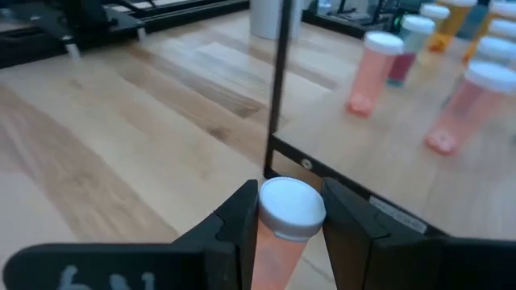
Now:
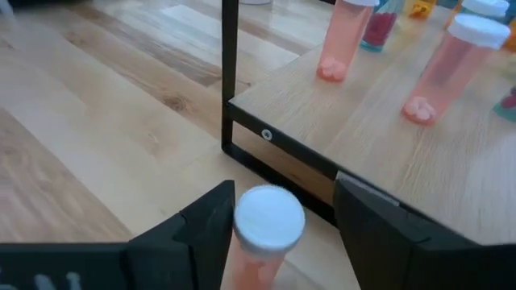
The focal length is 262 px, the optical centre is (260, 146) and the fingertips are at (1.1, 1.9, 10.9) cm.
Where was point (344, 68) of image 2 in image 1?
[371, 103]
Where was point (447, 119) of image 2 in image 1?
[468, 150]
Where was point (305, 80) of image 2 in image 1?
[338, 114]
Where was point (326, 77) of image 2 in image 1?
[355, 112]
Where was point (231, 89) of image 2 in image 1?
[275, 123]
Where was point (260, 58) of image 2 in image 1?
[290, 92]
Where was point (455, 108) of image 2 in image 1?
[474, 139]
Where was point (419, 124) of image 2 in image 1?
[442, 154]
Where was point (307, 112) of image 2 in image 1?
[340, 143]
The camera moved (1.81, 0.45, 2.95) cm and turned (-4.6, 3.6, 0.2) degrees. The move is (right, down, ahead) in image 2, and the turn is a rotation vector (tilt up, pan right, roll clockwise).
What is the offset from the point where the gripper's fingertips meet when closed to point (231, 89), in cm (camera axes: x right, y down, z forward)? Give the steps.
Same point in image 1: (275, 123)
Lens distortion: small
With the camera's turn undone = (275, 123) rotated by (4.6, -3.6, -0.2) degrees = (258, 102)
Shift in x = 258 - 231 = 27 px
Pixels from centre = 258 - 260 = -2 px
Depth = (focal length * move right - pixels from centre * move ahead) / shift = (262 * 1.81 - (-2) * 2.95) / 27 = (474.22 - (-5.9)) / 27 = 480.12 / 27 = 17.8 cm
Right of the camera = (x - centre x) * depth / focal length = (231 - 260) * 17.8 / 262 = -2.0 cm
Down from the camera = (y - centre y) * depth / focal length = (89 - 146) * 17.8 / 262 = -3.9 cm
Offset = (right, down, depth) - fingertips = (-2.0, -3.9, 17.8) - (1.1, 1.9, 10.9) = (-3.1, -5.8, 6.9) cm
Between the fingers? no
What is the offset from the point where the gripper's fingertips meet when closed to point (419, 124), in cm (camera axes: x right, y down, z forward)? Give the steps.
Same point in image 1: (442, 154)
Lens distortion: small
With the camera's turn undone = (442, 154) rotated by (4.6, -3.6, -0.2) degrees = (419, 132)
Shift in y = 132 - 124 = 8 px, too small to triangulate
Depth ≈ 19.5 cm
Right of the camera ≈ 12.0 cm
Down from the camera ≈ -1.6 cm
Offset = (right, down, depth) - fingertips = (12.0, -1.6, 19.5) - (1.1, 1.9, 10.9) = (10.9, -3.5, 8.6) cm
Between the fingers? no
